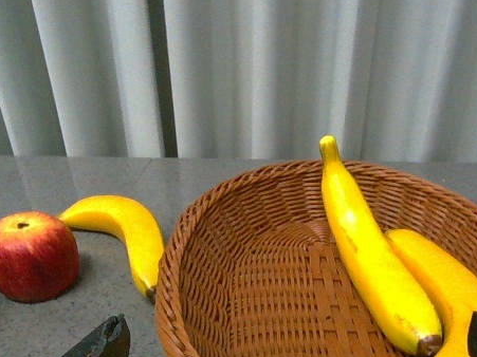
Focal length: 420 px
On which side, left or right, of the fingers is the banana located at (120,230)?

left

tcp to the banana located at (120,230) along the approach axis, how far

about 0.271 m

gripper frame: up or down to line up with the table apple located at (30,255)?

down

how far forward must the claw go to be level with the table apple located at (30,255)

about 0.194 m

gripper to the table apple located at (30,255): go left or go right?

left

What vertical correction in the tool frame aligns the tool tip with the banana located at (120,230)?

0.132 m down

